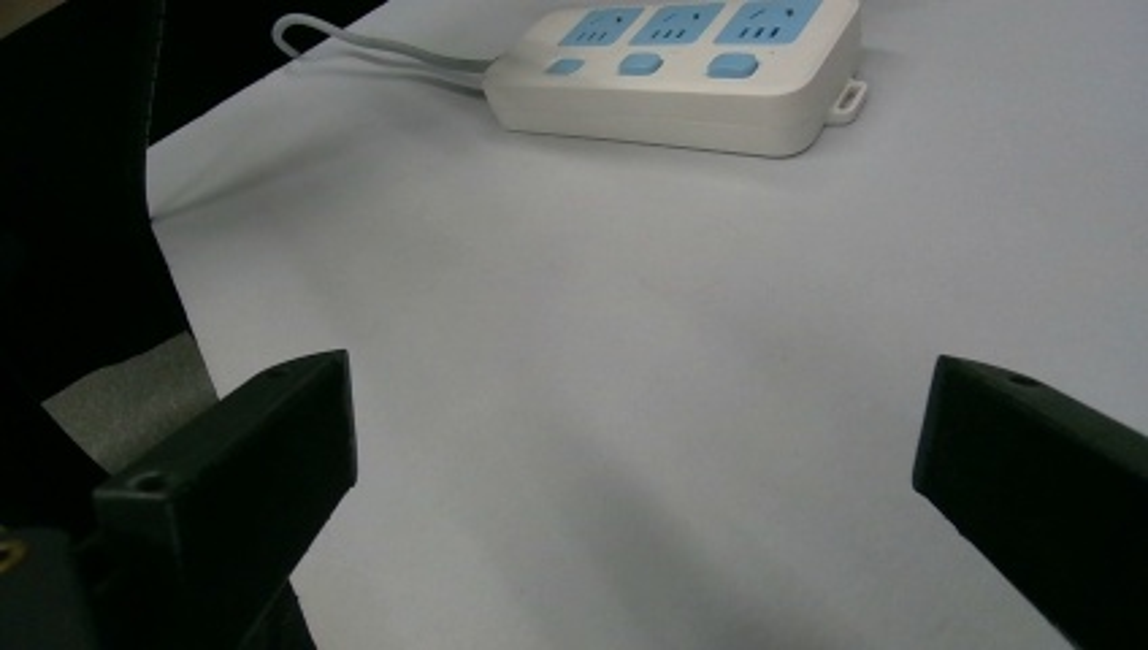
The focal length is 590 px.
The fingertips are 0.063 metres off the table.
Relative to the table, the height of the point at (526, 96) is 0.023 metres.
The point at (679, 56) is 0.030 metres above the table.
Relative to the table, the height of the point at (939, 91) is 0.000 metres.
